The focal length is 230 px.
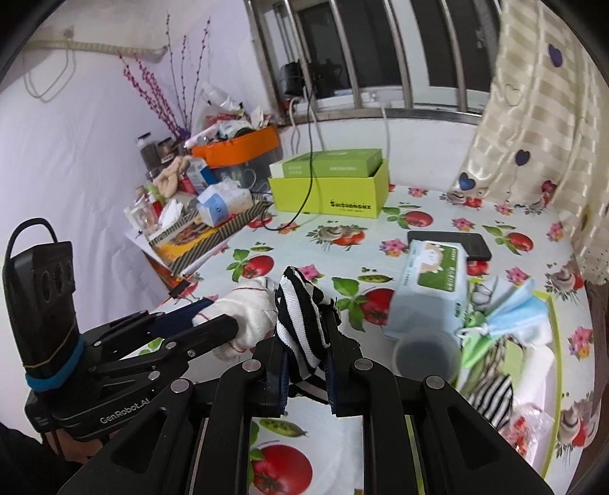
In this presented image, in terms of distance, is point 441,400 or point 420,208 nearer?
point 441,400

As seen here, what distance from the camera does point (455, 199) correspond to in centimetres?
48.7

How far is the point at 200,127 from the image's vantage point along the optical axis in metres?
0.63

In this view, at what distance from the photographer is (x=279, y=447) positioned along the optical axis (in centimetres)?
18.9

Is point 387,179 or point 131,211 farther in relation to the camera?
point 131,211

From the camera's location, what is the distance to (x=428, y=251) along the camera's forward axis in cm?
27.7

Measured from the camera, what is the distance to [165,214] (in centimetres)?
68.2

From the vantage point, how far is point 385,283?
1.122 ft

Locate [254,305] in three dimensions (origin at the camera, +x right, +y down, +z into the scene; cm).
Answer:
(-3.5, 3.3, 16.4)

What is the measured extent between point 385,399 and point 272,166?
0.55 m

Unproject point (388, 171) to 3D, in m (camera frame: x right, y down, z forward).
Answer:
(0.231, -0.239, 0.577)

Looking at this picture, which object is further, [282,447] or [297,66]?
[297,66]

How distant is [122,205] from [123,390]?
112.2 centimetres

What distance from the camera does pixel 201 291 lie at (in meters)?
0.42

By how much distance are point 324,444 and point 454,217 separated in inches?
19.28

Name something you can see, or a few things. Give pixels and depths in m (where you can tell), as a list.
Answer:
- cup [426,354]: 0.191 m
- black phone [477,247]: 0.338 m
- wipes pack [430,289]: 0.236 m
- striped cloth [300,316]: 0.090 m
- white roll [251,312]: 0.161 m
- green-rimmed tray [554,323]

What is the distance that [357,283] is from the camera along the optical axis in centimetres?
35.6

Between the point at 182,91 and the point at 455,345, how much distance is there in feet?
3.60
